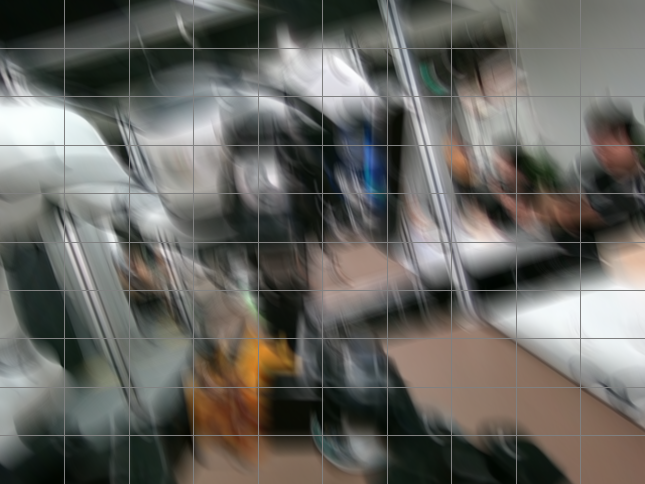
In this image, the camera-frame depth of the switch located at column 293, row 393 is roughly 0.12 m.
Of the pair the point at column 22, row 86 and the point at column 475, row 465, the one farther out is the point at column 22, row 86.
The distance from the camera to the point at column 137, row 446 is 0.10 m.
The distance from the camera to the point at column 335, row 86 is 0.25 m.
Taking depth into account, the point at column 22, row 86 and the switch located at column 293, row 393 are 1.43 m apart.
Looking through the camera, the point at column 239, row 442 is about 0.12 m away.
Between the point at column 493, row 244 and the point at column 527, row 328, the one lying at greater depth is the point at column 493, row 244.
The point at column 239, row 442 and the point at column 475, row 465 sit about 0.07 m from each other.
